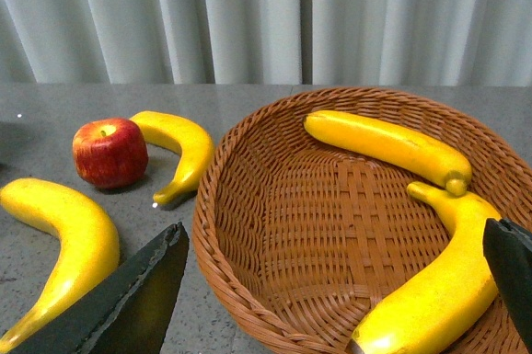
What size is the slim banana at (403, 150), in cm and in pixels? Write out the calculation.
Actual size ≈ 17.3 cm
Endpoints: (312, 113), (471, 177)
Size in pixels = sqrt((471 - 312)^2 + (177 - 113)^2) = 171 px
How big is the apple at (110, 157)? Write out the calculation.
Actual size ≈ 7.1 cm
Endpoints: (105, 118), (115, 187)
Size in pixels = sqrt((115 - 105)^2 + (187 - 118)^2) = 70 px
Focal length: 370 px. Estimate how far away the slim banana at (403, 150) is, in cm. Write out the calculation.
Depth = focal length * actual size / size in pixels = 370 * 17.3 / 171 = 37.4 cm
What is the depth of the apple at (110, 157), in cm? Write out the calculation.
Depth = focal length * actual size / size in pixels = 370 * 7.1 / 70 = 37.5 cm
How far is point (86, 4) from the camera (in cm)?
63.3
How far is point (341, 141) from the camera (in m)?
0.39
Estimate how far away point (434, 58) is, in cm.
63.9
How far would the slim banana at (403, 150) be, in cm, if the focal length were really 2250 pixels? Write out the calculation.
Depth = focal length * actual size / size in pixels = 2250 * 17.3 / 171 = 227.6 cm
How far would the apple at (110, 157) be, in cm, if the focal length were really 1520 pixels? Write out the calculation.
Depth = focal length * actual size / size in pixels = 1520 * 7.1 / 70 = 154.2 cm
